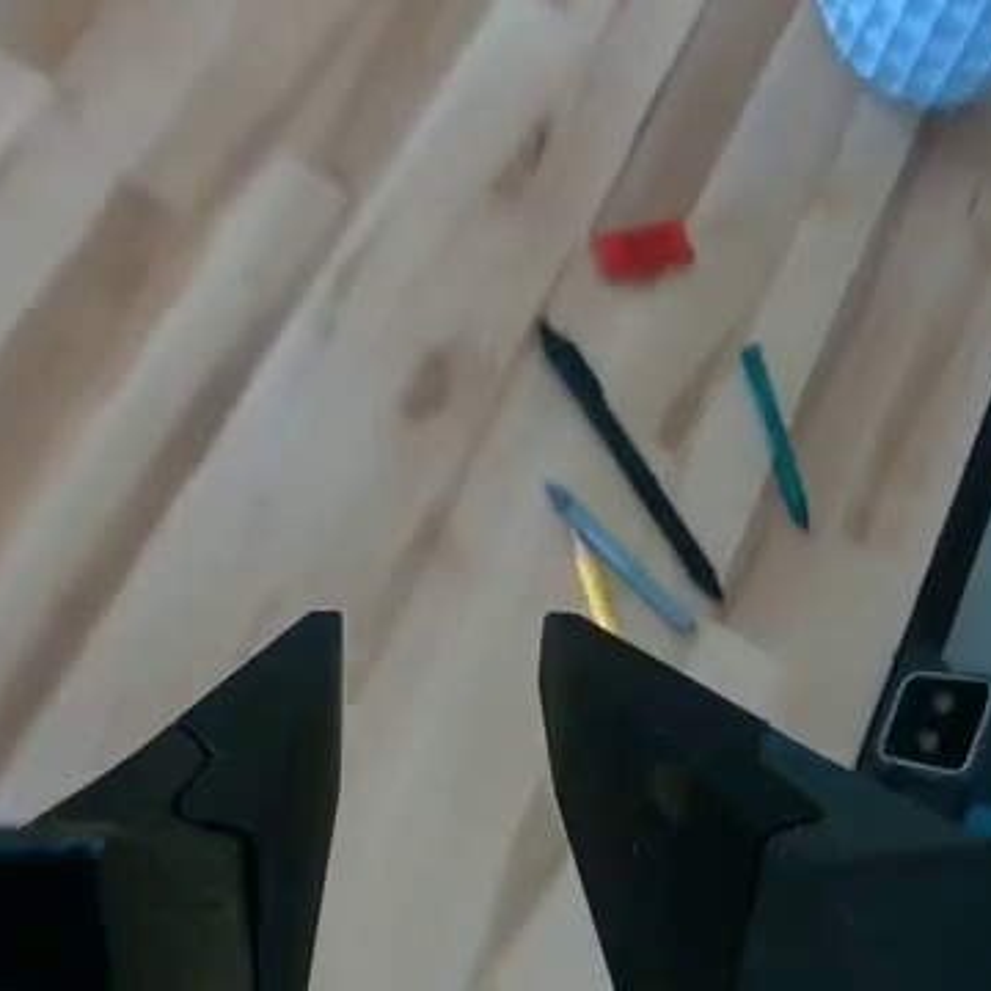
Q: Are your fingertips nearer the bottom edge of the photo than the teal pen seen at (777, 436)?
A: yes
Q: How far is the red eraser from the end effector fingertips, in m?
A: 0.350 m
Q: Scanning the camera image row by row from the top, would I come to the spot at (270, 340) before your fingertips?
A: yes
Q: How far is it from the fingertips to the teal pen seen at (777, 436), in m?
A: 0.354 m
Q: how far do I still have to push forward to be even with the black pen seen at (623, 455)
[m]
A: 0.281 m
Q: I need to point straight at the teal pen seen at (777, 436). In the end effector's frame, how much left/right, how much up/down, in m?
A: right by 0.175 m; down by 0.056 m
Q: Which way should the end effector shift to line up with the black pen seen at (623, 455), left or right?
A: right
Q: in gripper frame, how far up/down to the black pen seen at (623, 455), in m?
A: down by 0.059 m
